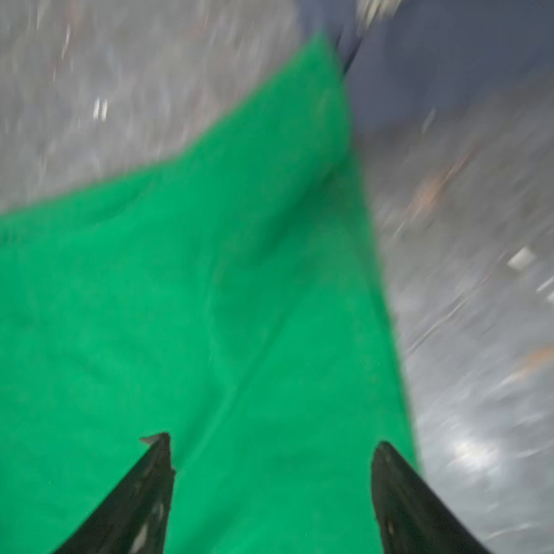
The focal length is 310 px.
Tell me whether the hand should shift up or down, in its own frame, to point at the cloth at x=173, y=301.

down

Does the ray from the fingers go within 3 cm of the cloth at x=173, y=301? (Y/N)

N

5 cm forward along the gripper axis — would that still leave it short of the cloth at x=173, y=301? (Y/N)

Y

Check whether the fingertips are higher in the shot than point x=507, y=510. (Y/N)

Y

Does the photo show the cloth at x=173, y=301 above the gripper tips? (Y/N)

Y

